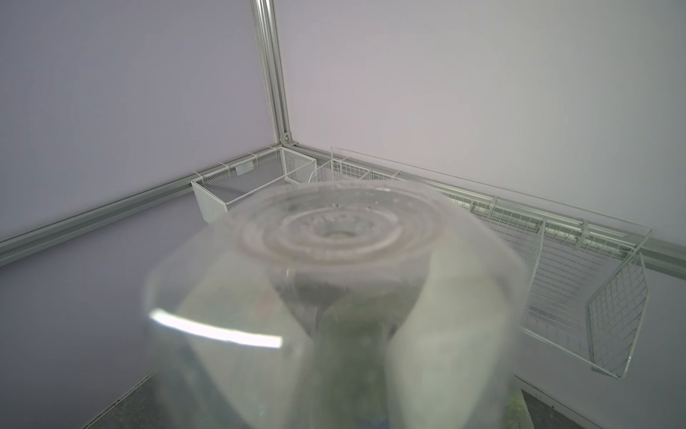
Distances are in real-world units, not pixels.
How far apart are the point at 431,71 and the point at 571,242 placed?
351mm

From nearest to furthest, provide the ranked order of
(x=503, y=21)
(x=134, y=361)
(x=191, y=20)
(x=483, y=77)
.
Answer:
(x=503, y=21) → (x=483, y=77) → (x=191, y=20) → (x=134, y=361)

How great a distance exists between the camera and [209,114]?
0.56 m

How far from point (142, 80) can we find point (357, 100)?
16.51 inches

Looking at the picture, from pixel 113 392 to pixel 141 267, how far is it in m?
0.28

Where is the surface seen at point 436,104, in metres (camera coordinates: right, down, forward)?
(0.163, -0.175, 0.441)

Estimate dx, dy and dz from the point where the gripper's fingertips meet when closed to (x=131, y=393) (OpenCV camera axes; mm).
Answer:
(-492, 350, 457)

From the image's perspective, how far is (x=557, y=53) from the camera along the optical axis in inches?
12.74

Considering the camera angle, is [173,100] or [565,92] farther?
[173,100]

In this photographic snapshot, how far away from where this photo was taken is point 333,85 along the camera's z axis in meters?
0.56

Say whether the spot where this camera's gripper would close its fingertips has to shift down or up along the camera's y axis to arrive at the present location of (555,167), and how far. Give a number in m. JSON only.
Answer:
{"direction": "up", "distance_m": 0.107}

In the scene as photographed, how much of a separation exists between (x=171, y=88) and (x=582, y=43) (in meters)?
0.69

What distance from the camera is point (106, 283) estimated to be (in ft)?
1.60

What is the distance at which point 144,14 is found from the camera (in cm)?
43.3

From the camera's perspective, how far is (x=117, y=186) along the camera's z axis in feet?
1.53

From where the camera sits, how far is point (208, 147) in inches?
22.91

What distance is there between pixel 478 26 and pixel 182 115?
22.86 inches

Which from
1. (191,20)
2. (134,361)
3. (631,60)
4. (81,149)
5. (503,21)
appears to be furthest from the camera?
(134,361)

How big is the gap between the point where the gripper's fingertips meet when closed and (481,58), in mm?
441

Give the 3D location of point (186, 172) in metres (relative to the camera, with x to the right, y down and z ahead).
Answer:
(-0.372, -0.075, 0.558)

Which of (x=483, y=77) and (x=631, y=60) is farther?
(x=483, y=77)

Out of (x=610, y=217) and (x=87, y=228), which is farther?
(x=87, y=228)

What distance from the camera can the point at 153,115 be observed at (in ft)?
1.58

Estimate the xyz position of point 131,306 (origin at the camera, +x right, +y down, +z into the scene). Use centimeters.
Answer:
(-47.7, 20.6, 53.3)

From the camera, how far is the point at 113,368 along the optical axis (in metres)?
0.53

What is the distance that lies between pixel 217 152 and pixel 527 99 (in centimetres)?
64.3

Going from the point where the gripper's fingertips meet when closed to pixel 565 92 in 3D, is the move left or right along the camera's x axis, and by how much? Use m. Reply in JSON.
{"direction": "right", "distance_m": 0.304}
